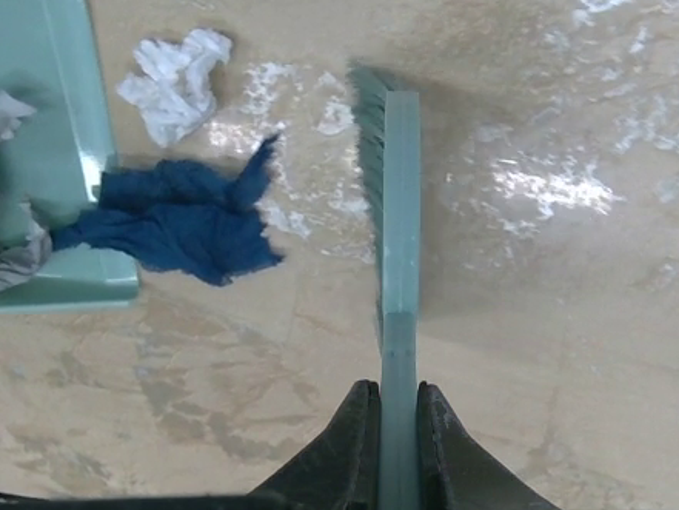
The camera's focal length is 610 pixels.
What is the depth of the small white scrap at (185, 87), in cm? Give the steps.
Physical size ~ 3.4 cm
Edge pixels: (137, 63), (214, 102)
Size in pixels = sqrt((214 - 137)**2 + (102 - 63)**2) = 86 px
Distance from the camera = focal length * physical size / size in pixels = 610 * 3.4 / 86 = 24.1 cm
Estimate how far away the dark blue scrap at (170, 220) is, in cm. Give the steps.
Physical size ~ 4.9 cm
Edge pixels: (158, 163), (182, 270)
Size in pixels = sqrt((182 - 158)**2 + (270 - 163)**2) = 110 px
Distance from the camera = focal length * physical size / size in pixels = 610 * 4.9 / 110 = 27.2 cm
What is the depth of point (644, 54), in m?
0.23
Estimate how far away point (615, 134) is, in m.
0.24
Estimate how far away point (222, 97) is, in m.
0.25
